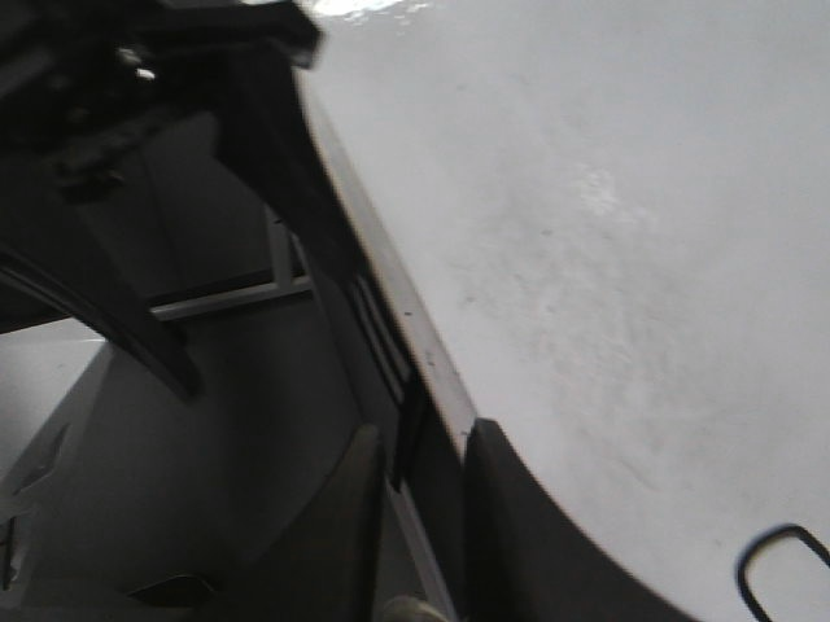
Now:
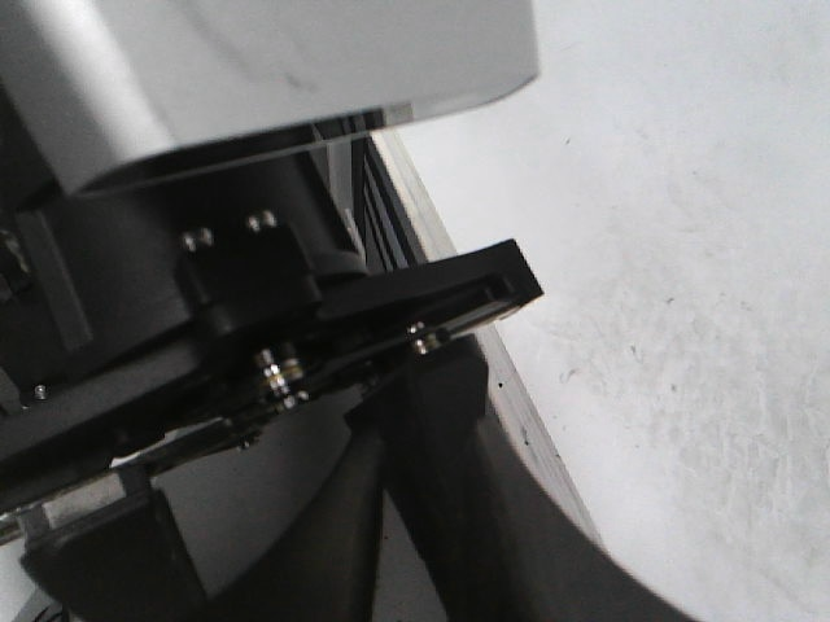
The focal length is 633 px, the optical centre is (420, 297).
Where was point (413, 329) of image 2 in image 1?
moved
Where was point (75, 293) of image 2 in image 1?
moved
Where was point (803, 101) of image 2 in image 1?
[657, 49]
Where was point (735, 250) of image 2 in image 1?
[600, 187]
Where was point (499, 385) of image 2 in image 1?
[407, 314]
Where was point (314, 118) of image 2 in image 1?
moved
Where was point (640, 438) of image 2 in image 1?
[523, 354]
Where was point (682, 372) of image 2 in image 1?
[557, 296]
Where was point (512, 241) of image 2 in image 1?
moved
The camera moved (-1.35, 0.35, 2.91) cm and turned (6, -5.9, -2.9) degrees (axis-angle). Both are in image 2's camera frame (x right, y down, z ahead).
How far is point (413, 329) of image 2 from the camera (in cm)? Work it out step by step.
In image 1: it moved, so can't triangulate
Depth ~ 14.4 cm
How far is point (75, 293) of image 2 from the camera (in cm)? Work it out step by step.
In image 1: it moved, so can't triangulate
Depth ~ 11.5 cm
